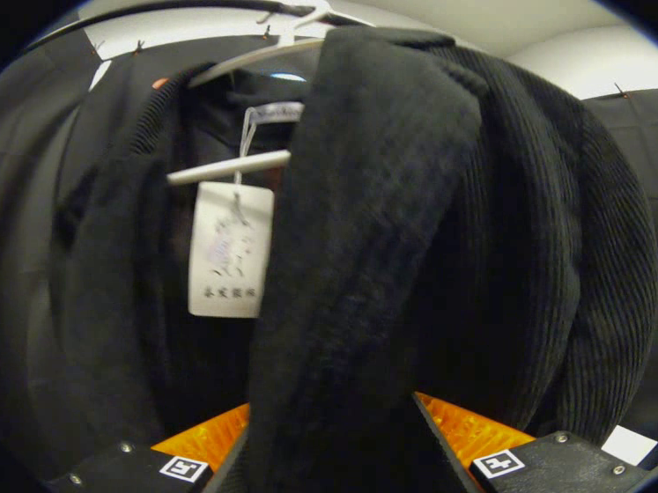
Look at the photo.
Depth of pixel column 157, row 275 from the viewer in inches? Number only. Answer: 5.2
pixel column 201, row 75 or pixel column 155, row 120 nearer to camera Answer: pixel column 155, row 120
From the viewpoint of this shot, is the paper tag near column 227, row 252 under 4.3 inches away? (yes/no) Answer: No.
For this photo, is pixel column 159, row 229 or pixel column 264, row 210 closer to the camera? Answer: pixel column 159, row 229
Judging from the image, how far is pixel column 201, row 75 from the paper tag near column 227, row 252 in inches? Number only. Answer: 6.3
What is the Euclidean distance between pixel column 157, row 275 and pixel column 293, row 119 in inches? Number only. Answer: 6.1
